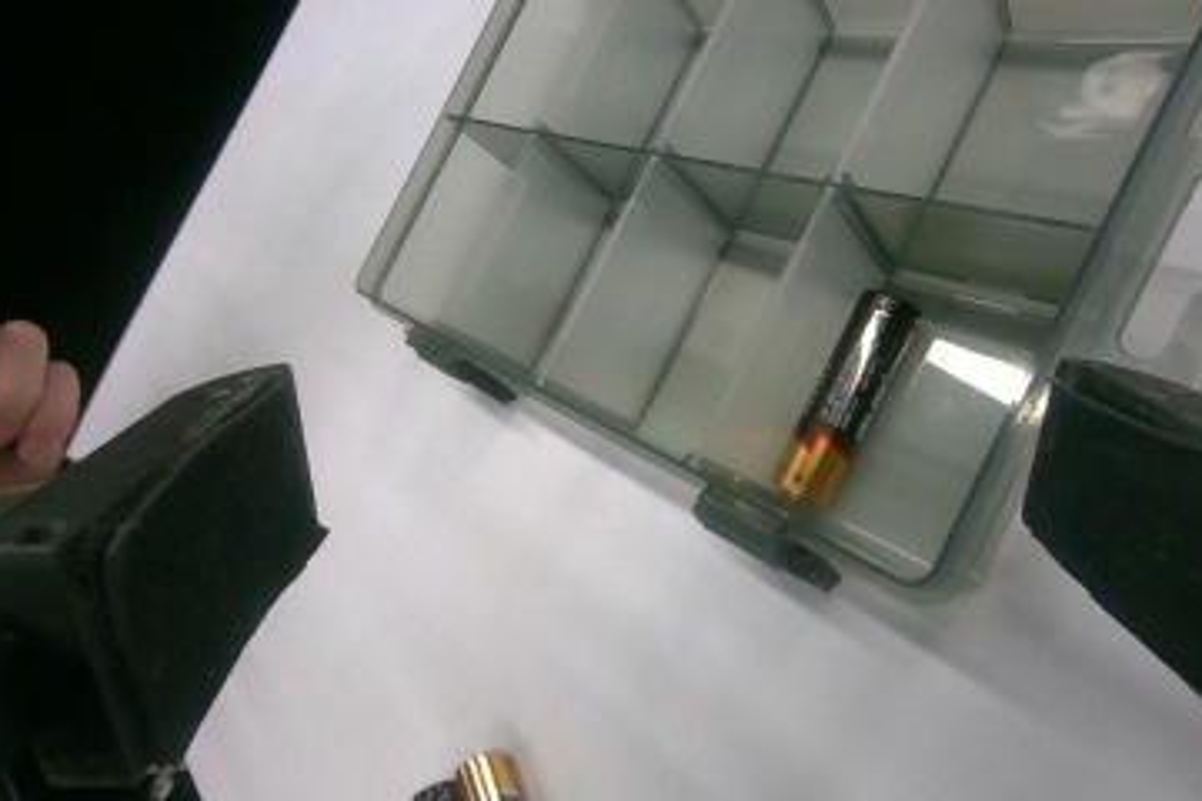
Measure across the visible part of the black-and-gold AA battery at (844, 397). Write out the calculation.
True span ≈ 1.4 cm
Opposite edges: (815, 384), (873, 411)
Apparent span = √((873 - 815)² + (411 - 384)²) = 64 px
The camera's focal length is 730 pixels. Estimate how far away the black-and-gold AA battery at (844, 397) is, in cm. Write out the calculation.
Depth = focal length · true span / apparent span = 730 · 1.4 / 64 = 16.0 cm
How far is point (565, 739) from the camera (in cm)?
18.9
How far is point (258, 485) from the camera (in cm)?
7.6
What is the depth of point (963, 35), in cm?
15.7
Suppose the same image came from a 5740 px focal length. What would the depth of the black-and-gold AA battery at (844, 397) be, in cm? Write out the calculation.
Depth = focal length · true span / apparent span = 5740 · 1.4 / 64 = 125.6 cm
